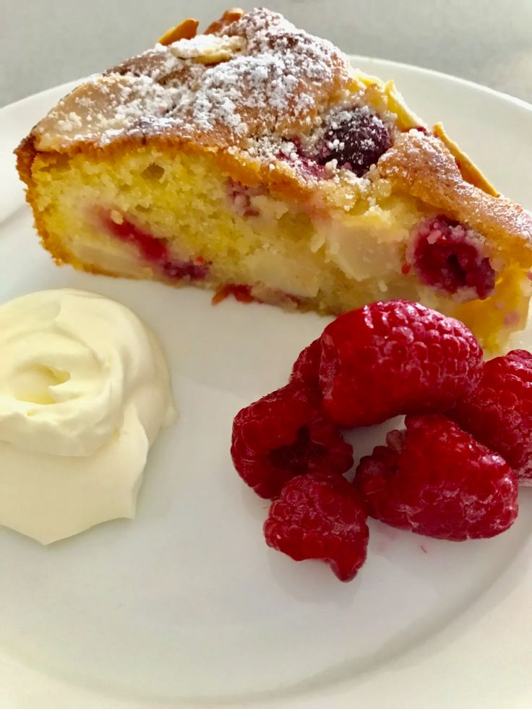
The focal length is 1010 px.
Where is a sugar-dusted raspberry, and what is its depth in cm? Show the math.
Pixel: (395, 363)
Edges: (319, 374), (480, 348)
Apparent size = √((480 − 319)² + (374 − 348)²) = 163 px
Real size ≈ 2.9 cm
Distance from the camera = focal length × real size ÷ apparent size = 1010 × 2.9 ÷ 163 = 18.0 cm
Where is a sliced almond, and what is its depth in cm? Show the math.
Pixel: (208, 48)
Edges: (170, 50), (243, 45)
Apparent size = √((243 − 170)² + (50 − 45)²) = 73 px
Real size ≈ 1.6 cm
Distance from the camera = focal length × real size ÷ apparent size = 1010 × 1.6 ÷ 73 = 22.1 cm
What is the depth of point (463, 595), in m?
0.18
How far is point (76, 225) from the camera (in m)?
0.23
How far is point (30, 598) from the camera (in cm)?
18.6
